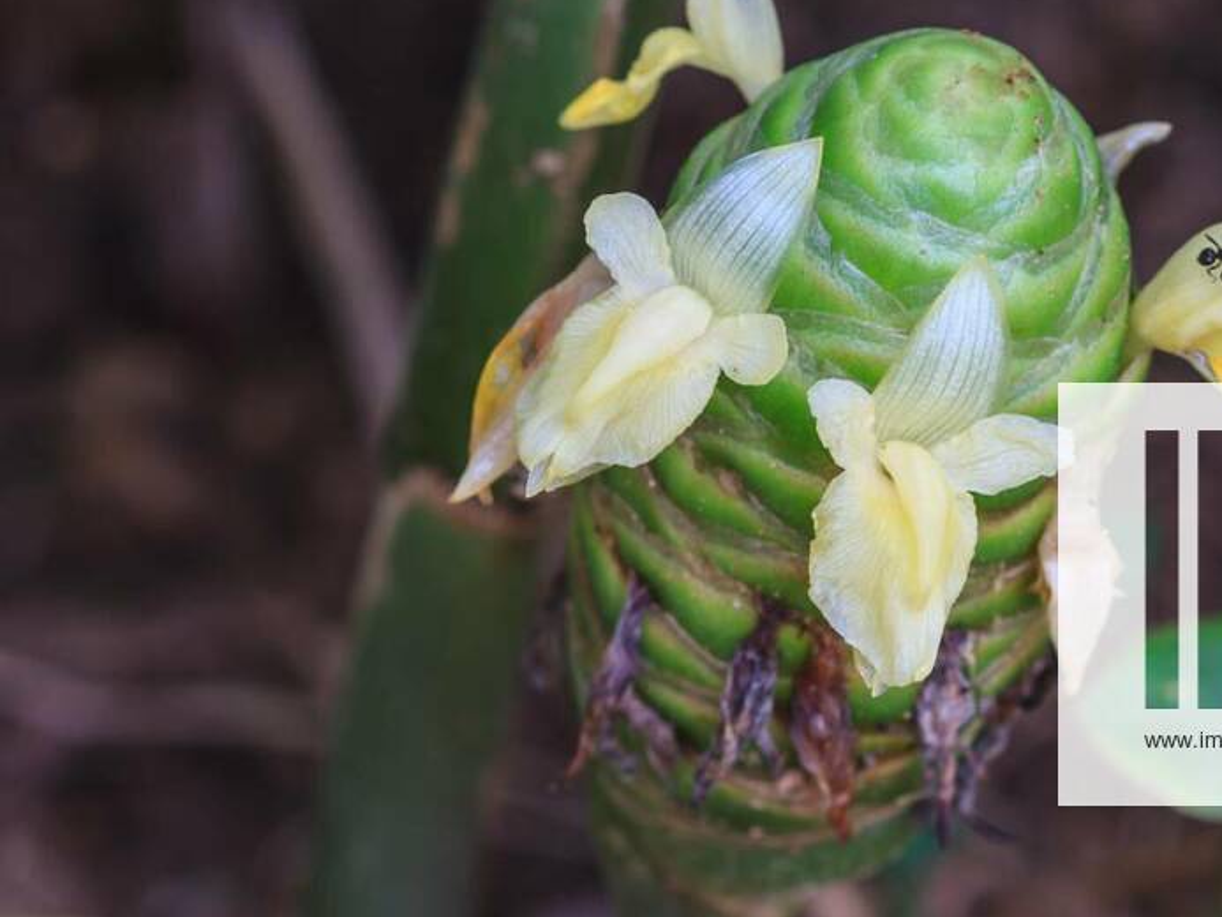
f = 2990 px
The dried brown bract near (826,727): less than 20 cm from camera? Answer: no
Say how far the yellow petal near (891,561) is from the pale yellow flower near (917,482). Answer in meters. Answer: About 0.008 m apart.
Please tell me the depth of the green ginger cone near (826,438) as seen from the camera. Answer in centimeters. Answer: The camera is 30.2 cm from the green ginger cone near (826,438).
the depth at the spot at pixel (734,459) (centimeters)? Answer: 31.5 cm or so.
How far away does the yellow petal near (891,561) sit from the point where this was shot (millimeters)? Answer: Around 301 mm.
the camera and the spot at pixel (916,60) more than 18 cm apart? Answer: yes
